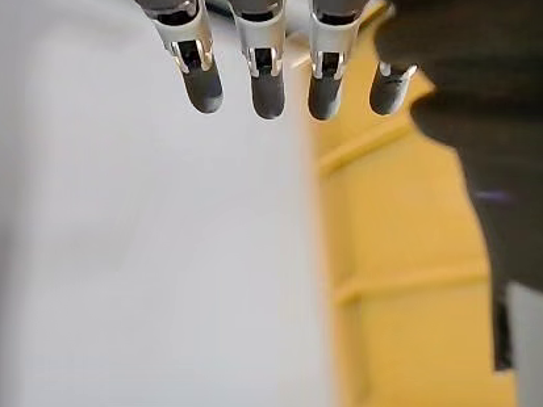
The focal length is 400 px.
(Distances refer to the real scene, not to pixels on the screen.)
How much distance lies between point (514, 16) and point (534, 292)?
3.4 cm

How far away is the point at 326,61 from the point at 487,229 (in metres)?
0.12

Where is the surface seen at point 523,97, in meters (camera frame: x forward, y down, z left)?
(0.046, -0.013, -0.031)

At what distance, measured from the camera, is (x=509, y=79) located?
0.152 ft

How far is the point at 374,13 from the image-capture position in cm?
38.0

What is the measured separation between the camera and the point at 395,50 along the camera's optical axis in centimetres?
6.0

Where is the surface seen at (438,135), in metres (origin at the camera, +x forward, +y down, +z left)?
(0.058, -0.010, -0.025)

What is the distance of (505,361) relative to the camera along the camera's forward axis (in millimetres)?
66

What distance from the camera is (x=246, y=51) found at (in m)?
0.15

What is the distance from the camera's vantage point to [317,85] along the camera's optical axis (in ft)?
0.62

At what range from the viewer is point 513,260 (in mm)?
53

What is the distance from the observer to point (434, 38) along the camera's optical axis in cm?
5.2

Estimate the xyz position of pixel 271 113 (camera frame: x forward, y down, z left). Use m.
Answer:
(0.212, -0.049, 0.000)

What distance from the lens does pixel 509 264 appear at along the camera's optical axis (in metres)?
0.05
